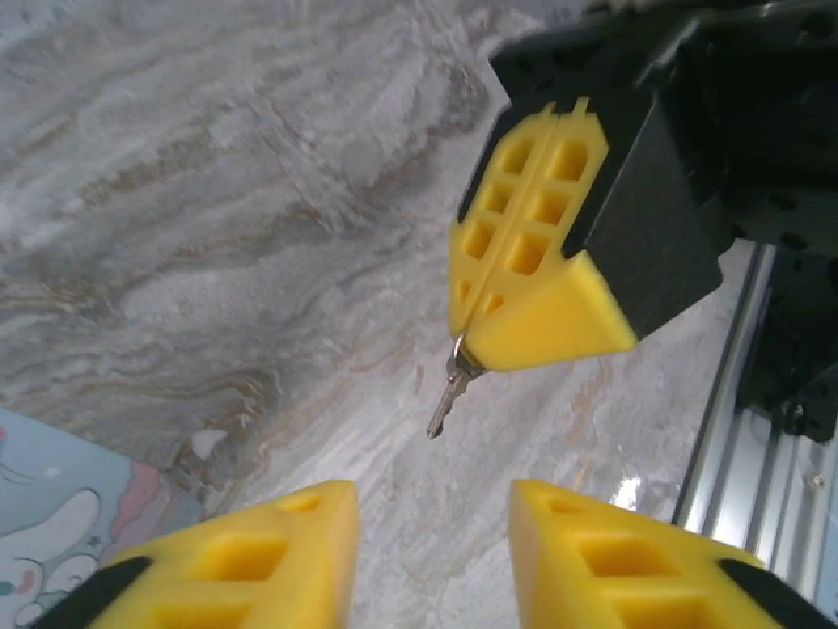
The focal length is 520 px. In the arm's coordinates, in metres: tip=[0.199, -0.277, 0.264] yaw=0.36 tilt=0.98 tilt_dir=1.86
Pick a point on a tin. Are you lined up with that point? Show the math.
Tin: pixel (53, 524)
Where the gripper would land if it went straight down: (391, 582)
Gap right in the picture ≈ -0.161 m
Gap up in the picture ≈ 0.018 m
Picture right, in the arm's axes = (cos(yaw), sin(yaw)) = (cos(0.36), sin(0.36)) = (0.936, 0.352)
Picture up, in the arm's axes = (-sin(yaw), cos(yaw)) = (-0.352, 0.936)
Move = gap right × picture right + gap up × picture up = -0.161 × (0.936, 0.352) + 0.018 × (-0.352, 0.936) = (-0.157, -0.040) m
Target = tip + move = (0.199, -0.277) + (-0.157, -0.040) = (0.042, -0.317) m
Distance to move = √((-0.157)² + (-0.040)²) = 0.162 m
Lined up (within 0.02 m)? 0.162 ≥ 0.02, so no
